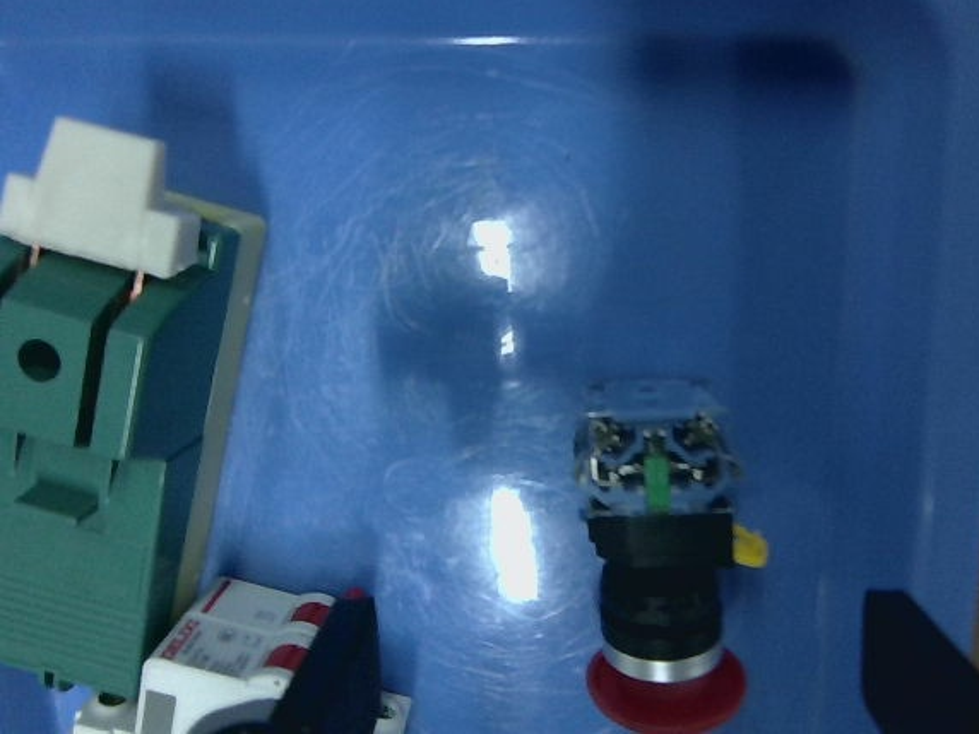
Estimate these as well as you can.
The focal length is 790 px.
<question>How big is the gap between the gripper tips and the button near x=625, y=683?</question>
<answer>Roughly 1.7 cm.</answer>
